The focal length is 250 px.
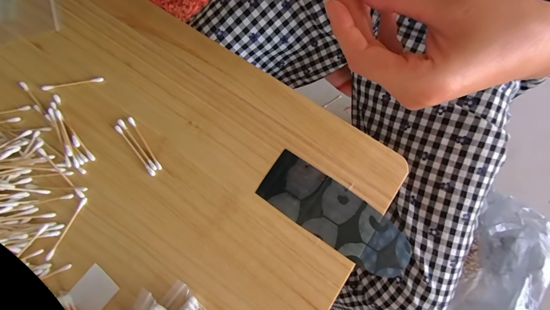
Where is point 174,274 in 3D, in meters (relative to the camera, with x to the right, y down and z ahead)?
(-0.103, 0.123, 0.258)

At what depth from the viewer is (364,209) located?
27.3 centimetres

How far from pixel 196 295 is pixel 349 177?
7.97 inches

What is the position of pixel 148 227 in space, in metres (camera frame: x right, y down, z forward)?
(-0.137, 0.078, 0.271)

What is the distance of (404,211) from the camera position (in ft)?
1.015

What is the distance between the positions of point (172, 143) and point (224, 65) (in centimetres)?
11.2

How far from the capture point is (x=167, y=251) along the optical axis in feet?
0.869

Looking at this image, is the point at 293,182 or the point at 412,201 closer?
the point at 293,182

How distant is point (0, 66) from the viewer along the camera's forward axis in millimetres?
309

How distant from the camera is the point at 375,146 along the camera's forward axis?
28.4cm

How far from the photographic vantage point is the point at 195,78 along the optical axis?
30.1cm

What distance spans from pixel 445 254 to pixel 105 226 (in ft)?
1.280

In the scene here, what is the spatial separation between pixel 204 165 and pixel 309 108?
0.449 ft

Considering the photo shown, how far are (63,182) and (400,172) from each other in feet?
1.237

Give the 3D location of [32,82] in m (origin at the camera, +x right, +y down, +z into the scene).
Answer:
(-0.289, -0.087, 0.300)

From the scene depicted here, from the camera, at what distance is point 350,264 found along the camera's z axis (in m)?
0.262

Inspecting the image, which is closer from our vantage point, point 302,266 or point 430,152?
point 302,266

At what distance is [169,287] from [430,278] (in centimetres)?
29.3

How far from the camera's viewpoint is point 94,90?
0.987 feet

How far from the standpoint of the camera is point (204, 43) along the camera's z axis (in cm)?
31.2

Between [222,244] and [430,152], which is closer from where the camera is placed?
[222,244]
